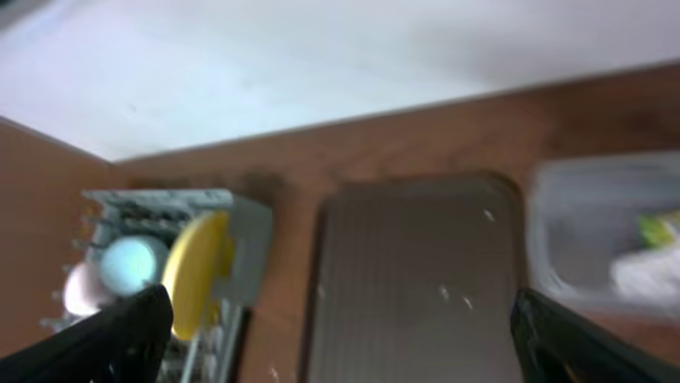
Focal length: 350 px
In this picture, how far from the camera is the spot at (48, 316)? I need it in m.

It's roughly 0.809 m from the lens.

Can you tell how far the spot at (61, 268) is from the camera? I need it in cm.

83.9 cm.

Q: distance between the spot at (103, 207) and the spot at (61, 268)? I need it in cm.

Just about 20.8 cm.

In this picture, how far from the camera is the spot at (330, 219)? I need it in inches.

It's about 22.3 in away.

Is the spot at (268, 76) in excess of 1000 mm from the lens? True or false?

False.

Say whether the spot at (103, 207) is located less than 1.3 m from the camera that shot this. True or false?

True.

